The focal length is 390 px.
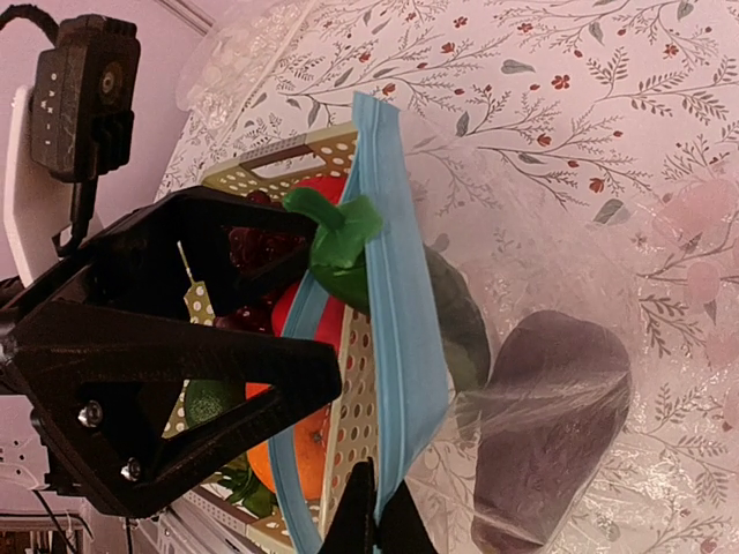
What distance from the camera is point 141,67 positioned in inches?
22.28

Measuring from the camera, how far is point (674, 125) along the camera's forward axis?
214 millimetres

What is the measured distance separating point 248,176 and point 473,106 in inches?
8.32

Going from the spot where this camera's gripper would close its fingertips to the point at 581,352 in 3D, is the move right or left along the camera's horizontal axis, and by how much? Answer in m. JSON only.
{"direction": "right", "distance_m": 0.129}

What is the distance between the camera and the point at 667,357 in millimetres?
190

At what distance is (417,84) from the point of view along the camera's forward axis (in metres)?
0.351

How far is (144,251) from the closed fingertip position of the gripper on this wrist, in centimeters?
11.6

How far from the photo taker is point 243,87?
499 millimetres

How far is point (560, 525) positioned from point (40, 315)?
0.912 feet

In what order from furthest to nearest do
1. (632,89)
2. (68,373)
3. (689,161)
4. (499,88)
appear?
(499,88) > (632,89) > (689,161) > (68,373)

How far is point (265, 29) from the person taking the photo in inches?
20.21

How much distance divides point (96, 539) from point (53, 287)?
0.742 meters

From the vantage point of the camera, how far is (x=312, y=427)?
23.8cm

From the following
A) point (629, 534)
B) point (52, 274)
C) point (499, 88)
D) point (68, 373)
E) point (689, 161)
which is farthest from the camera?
point (499, 88)

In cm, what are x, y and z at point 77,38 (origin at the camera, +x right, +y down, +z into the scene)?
(-8.4, -6.8, 7.7)

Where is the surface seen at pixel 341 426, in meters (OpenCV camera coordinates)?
(-0.018, 0.087, 0.216)

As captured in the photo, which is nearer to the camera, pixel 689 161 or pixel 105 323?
pixel 105 323

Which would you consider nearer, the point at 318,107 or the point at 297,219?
the point at 297,219

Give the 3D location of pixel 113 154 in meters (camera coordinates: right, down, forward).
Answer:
(-0.088, -0.041, 0.110)

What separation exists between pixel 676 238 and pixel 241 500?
1.190 ft

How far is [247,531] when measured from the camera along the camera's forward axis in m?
0.217

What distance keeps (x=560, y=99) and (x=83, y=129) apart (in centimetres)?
31.2

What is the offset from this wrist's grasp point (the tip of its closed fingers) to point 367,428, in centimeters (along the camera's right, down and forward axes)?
(-0.4, 4.7, 14.9)

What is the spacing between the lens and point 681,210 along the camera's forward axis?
0.666ft

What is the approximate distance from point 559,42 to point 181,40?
0.687 meters

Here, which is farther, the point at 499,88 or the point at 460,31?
the point at 460,31

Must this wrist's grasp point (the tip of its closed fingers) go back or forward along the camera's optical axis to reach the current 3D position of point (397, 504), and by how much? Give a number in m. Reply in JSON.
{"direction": "back", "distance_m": 0.023}
